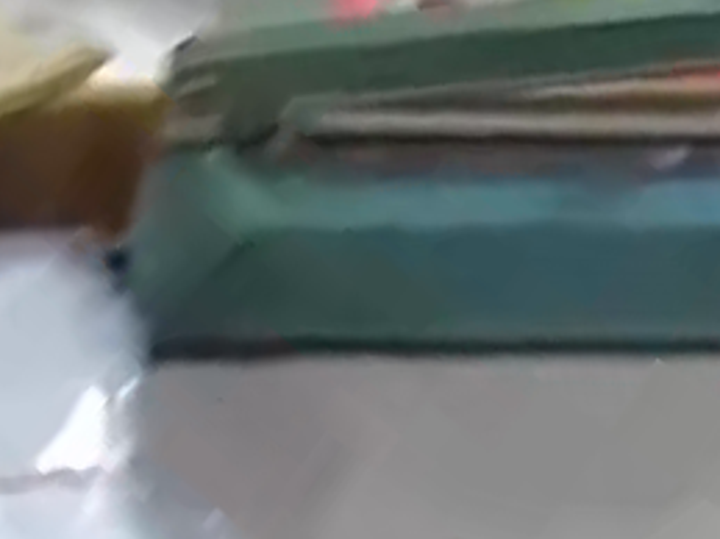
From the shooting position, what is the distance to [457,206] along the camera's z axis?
2.151ft

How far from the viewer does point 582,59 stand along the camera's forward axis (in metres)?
0.647

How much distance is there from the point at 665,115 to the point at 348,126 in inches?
4.99

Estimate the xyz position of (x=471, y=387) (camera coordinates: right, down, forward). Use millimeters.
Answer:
(45, 48, 670)

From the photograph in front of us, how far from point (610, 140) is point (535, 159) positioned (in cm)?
3.1

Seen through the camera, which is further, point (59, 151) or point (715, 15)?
point (59, 151)

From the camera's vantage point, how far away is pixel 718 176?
65.4 centimetres

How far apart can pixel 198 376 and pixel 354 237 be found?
0.082 m

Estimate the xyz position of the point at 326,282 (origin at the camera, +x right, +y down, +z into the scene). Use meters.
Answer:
(-0.013, 0.005, 0.656)

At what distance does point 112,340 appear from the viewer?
1.997ft

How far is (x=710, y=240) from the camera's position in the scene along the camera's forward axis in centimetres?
66.1

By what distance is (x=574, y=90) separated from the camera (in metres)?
0.650

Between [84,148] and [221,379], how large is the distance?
0.127 meters

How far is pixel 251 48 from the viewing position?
25.09 inches

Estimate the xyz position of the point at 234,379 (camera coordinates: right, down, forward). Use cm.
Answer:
(-4.9, 4.3, 65.2)

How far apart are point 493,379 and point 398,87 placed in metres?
0.126

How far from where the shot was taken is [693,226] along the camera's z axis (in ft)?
2.166

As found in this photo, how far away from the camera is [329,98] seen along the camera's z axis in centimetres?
64.0

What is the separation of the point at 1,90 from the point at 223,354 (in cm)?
15.1
